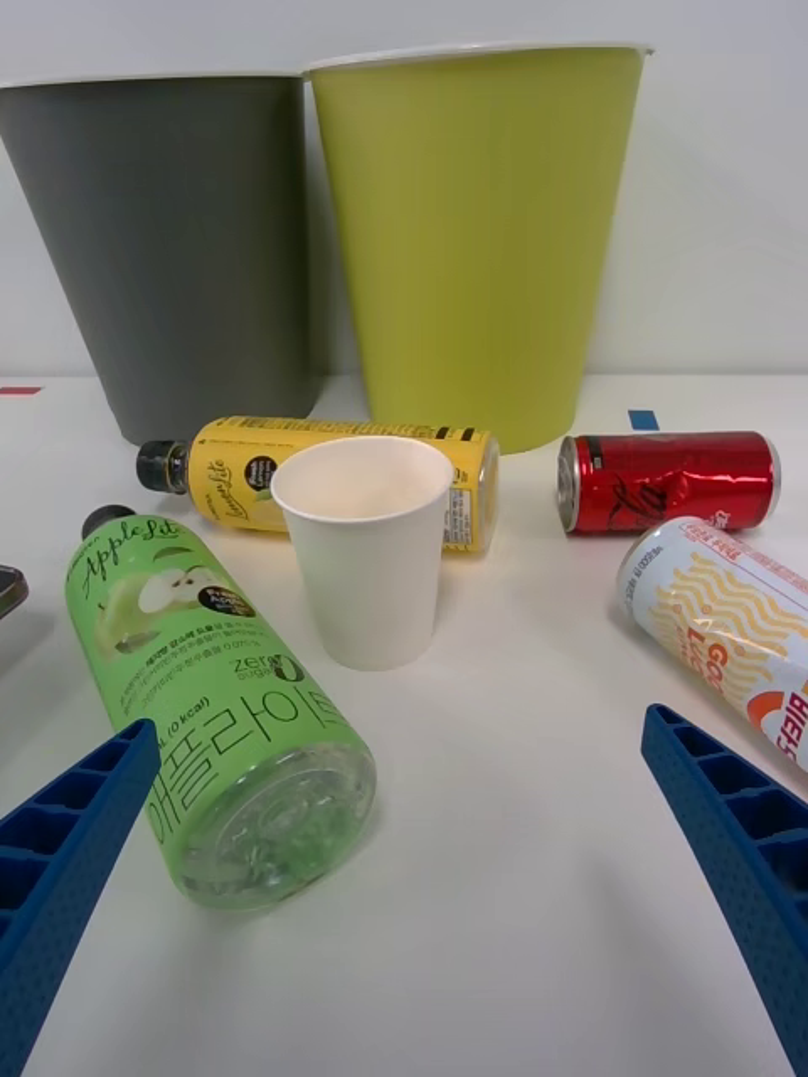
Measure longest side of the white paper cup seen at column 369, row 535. 3.9 inches end to end.
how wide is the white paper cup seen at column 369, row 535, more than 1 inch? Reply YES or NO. YES
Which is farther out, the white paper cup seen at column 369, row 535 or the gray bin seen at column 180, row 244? The gray bin is further.
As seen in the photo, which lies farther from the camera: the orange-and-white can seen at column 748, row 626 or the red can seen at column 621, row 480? Farther: the red can
